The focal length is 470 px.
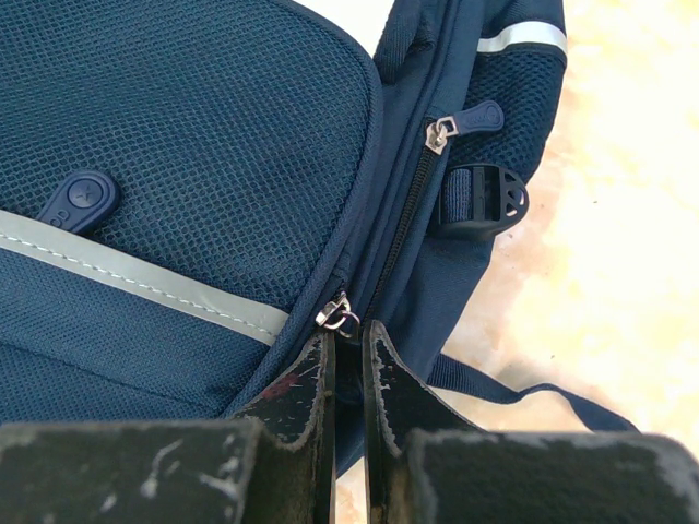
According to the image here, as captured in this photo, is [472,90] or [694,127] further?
[694,127]

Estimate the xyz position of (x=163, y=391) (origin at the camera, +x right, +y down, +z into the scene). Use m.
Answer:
(-0.047, 0.033, 0.120)

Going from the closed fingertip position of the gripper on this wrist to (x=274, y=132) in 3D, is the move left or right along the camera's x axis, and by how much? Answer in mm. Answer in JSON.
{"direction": "left", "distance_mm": 22}

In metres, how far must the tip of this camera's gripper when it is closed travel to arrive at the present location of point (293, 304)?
0.032

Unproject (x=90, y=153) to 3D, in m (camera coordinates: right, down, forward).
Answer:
(-0.067, -0.028, 0.125)

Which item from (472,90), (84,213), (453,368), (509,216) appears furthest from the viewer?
(453,368)

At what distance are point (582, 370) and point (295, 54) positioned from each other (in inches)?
7.94

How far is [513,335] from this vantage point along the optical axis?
23.6 centimetres

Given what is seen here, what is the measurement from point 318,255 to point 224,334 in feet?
0.102

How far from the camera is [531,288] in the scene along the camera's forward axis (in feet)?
0.795

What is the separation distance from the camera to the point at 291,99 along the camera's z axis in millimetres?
134

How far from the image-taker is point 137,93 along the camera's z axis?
13.0 cm

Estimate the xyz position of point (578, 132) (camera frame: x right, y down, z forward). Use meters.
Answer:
(0.132, -0.074, 0.265)

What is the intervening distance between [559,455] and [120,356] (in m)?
0.112

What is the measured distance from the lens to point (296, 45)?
0.453ft

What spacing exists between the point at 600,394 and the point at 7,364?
0.244 m

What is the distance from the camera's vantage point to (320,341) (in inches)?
4.72

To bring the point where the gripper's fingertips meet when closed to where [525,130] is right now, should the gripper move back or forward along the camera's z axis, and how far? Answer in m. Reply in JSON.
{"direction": "forward", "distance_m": 0.038}

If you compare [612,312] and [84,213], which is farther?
[612,312]

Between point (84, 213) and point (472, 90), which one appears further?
point (472, 90)

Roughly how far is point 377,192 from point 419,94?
4.4 cm

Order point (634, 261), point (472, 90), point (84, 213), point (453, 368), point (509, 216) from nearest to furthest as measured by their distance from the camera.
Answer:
1. point (84, 213)
2. point (509, 216)
3. point (472, 90)
4. point (453, 368)
5. point (634, 261)

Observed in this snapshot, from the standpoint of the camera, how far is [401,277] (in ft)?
0.514

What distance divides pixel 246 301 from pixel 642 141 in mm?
258

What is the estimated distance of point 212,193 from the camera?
0.124m

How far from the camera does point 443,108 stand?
17.0 cm

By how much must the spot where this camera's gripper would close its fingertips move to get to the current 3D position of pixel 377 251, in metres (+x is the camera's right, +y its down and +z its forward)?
(0.007, -0.025, 0.002)
